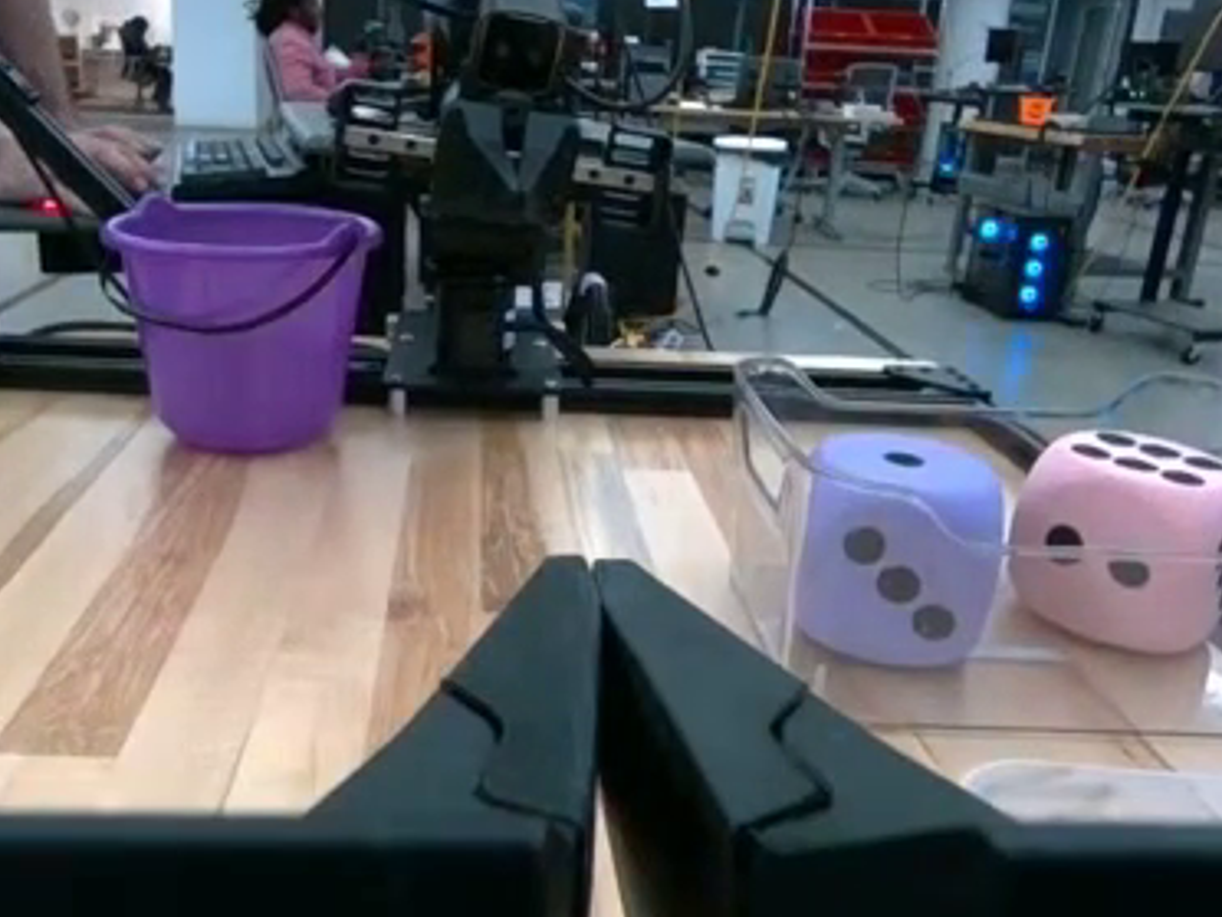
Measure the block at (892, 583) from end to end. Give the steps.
Real size ≈ 10.3 cm
Edge pixels: (877, 663), (922, 437)
Size in the image = sqrt((922 - 877)^2 + (663 - 437)^2) = 230 px
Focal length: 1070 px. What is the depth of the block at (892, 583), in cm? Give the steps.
Distance from the camera = focal length * real size / size in the image = 1070 * 10.3 / 230 = 47.9 cm
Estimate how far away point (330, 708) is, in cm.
41.8
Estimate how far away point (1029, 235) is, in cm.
488.4
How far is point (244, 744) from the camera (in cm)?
39.5
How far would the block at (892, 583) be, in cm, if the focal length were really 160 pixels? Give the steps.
Distance from the camera = focal length * real size / size in the image = 160 * 10.3 / 230 = 7.2 cm
